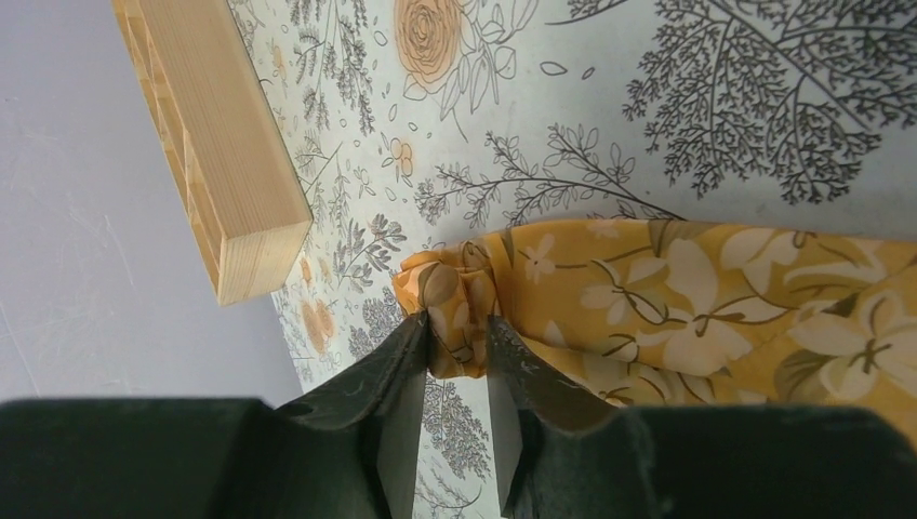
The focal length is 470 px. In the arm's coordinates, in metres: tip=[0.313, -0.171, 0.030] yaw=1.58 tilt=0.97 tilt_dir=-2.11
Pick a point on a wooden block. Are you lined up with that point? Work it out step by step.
Wooden block: at (227, 157)
Going straight down, the gripper lands at: (505, 301)
Offset right in the picture ≈ -0.212 m
Offset up in the picture ≈ 0.020 m
Picture right, in the arm's axes = (cos(yaw), sin(yaw)) = (cos(1.58), sin(1.58)) = (-0.009, 1.000)
Picture up, in the arm's axes = (-sin(yaw), cos(yaw)) = (-1.000, -0.009)
Move = offset right × picture right + offset up × picture up = -0.212 × (-0.009, 1.000) + 0.020 × (-1.000, -0.009) = (-0.018, -0.212) m
Goal = tip + move = (0.313, -0.171) + (-0.018, -0.212) = (0.295, -0.383) m
Distance to move = √((-0.018)² + (-0.212)²) = 0.213 m
Lined up (within 0.02 m)? 0.213 ≥ 0.02, so no
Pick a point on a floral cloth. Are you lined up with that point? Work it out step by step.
Floral cloth: at (679, 313)
Going straight down, the gripper lands at: (505, 301)
Offset right in the picture ≈ 0.062 m
Offset up in the picture ≈ 0.027 m (measured in the arm's xy plane; from this camera angle, the point appears below the landing spot)
Picture right, in the arm's axes = (cos(yaw), sin(yaw)) = (cos(1.58), sin(1.58)) = (-0.009, 1.000)
Picture up, in the arm's axes = (-sin(yaw), cos(yaw)) = (-1.000, -0.009)
Move = offset right × picture right + offset up × picture up = 0.062 × (-0.009, 1.000) + 0.027 × (-1.000, -0.009) = (-0.028, 0.062) m
Goal = tip + move = (0.313, -0.171) + (-0.028, 0.062) = (0.285, -0.109) m
Distance to move = √((-0.028)² + 0.062²) = 0.068 m
Lined up (within 0.02 m)? 0.068 ≥ 0.02, so no
